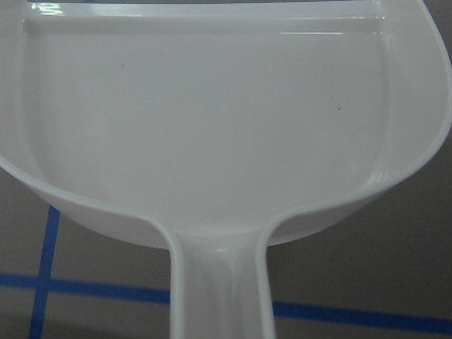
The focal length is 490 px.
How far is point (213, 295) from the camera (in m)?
0.146
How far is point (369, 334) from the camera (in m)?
0.350
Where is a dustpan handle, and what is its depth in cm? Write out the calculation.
Pixel: (223, 334)
Edges: (171, 303), (271, 303)
Span in pixels = 271 − 171 = 100 px
Actual span ≈ 2.7 cm
Depth = focal length × actual span ÷ span in pixels = 490 × 2.7 ÷ 100 = 13.2 cm
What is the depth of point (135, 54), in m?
0.264
